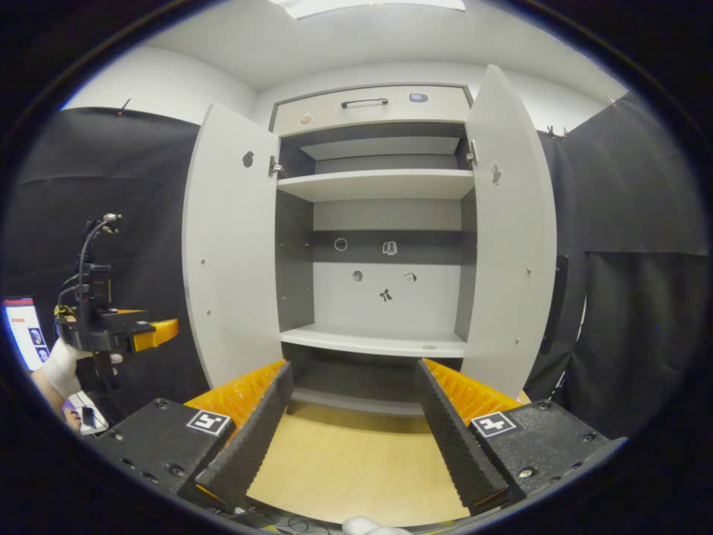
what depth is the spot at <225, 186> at 38.0 centimeters
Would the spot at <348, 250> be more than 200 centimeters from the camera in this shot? no
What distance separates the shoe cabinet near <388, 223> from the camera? 78.4 centimeters
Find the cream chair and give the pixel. I don't see any cream chair in this image.
